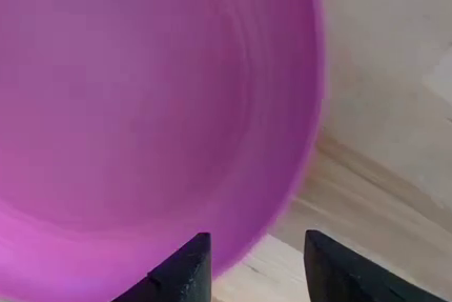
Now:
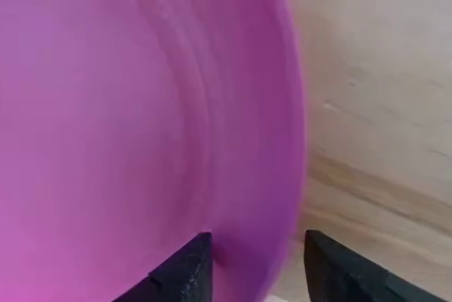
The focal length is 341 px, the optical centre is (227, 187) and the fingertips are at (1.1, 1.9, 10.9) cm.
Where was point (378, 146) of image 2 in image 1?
[367, 132]
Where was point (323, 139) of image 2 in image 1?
[329, 122]
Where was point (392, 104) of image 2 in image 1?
[381, 103]
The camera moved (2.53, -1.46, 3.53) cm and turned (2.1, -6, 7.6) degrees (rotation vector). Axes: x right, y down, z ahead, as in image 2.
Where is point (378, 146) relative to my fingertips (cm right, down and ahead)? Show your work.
Same point in image 1: (367, 132)
Lens distortion: small
With the camera's turn undone = (367, 132) rotated by (-2.1, 6, -7.6) degrees = (401, 121)
Disparity in y = 121 - 146 = -25 px
Pixels from centre = 121 - 187 = -66 px
Depth = (focal length * move down - pixels from centre * move ahead) / disparity = (341 * (-1.46) - (-66) * 3.53) / (-25) = (-497.86 - (-232.98)) / (-25) = -264.88 / (-25) = 10.6 cm
Right of the camera = (x - centre x) * depth / focal length = (378 - 227) * 10.6 / 341 = 4.7 cm
Down from the camera = (y - centre y) * depth / focal length = (146 - 187) * 10.6 / 341 = -1.3 cm
From the fingertips = (right, down, depth) - fingertips = (4.7, -1.3, 10.6) - (1.1, 1.9, 10.9) = (3.6, -3.2, -0.3) cm
Would the fingertips close on that exact spot? no
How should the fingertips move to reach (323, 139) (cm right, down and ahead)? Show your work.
Same point in image 1: (329, 122)
Lens distortion: small
With the camera's turn undone = (329, 122) rotated by (-2.1, 6, -7.6) degrees = (359, 117)
Disparity in x = 359 - 323 = 36 px
Pixels from centre = 359 - 227 = 132 px
Depth = (focal length * move right - pixels from centre * move ahead) / disparity = (341 * 2.53 - 132 * 3.53) / 36 = (862.73 - 465.96) / 36 = 396.77 / 36 = 11.0 cm
Right of the camera = (x - centre x) * depth / focal length = (323 - 227) * 11.0 / 341 = 3.1 cm
Down from the camera = (y - centre y) * depth / focal length = (139 - 187) * 11.0 / 341 = -1.5 cm
From the fingertips = (right, down, depth) - fingertips = (3.1, -1.5, 11.0) - (1.1, 1.9, 10.9) = (2.0, -3.4, 0.1) cm
Would the fingertips close on that exact spot? no
